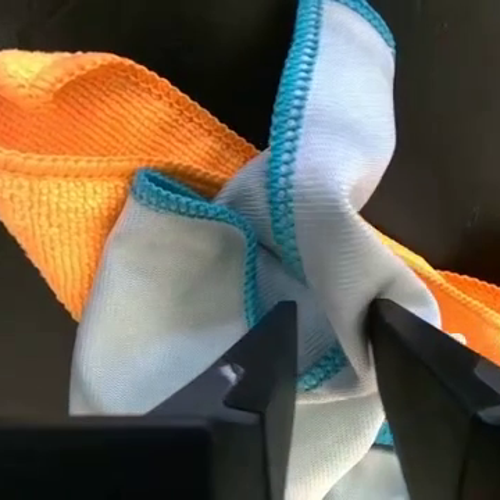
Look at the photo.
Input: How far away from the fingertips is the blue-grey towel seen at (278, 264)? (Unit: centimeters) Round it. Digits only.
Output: 2
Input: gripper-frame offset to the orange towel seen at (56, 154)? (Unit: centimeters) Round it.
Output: left 7, then up 4, then forward 1
